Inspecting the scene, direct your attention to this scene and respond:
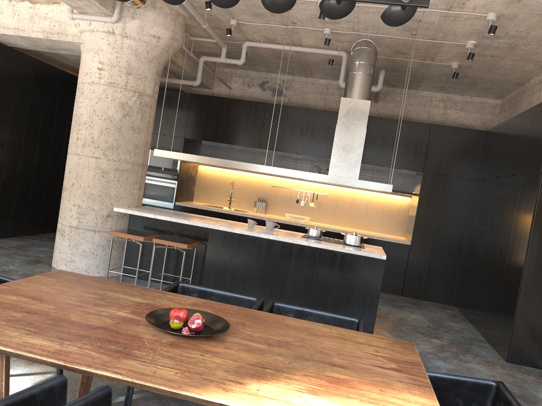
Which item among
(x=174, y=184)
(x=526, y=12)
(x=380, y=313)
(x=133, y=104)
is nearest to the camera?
(x=526, y=12)

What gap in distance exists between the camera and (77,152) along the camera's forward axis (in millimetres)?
6174

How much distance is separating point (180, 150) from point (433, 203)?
4.66 m

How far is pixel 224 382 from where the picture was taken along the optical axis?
188 cm

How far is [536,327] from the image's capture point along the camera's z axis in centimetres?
523

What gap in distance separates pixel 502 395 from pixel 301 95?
25.5ft

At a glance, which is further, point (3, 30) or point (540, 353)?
point (3, 30)

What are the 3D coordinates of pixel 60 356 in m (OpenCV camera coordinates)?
(-0.84, 0.62, 1.88)

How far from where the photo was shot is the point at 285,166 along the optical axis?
951 cm

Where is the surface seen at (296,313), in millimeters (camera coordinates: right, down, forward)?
(180, 788, 3353)

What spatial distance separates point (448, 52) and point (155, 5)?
404 cm

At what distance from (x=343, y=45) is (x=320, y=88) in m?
2.33

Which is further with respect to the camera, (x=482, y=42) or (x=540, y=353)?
(x=482, y=42)

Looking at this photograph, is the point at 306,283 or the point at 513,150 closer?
the point at 306,283

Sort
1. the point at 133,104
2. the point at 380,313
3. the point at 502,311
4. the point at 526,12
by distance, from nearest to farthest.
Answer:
the point at 526,12 < the point at 502,311 < the point at 133,104 < the point at 380,313

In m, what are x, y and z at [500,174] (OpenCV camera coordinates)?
(3.26, -0.40, 6.67)

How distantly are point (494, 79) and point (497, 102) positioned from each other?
1.44 metres

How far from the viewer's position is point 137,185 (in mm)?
6484

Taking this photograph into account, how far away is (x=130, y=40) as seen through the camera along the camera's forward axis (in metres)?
6.03

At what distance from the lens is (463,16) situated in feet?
17.5

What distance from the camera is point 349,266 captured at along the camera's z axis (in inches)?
220

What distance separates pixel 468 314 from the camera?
713 centimetres

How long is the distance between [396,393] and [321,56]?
262 inches
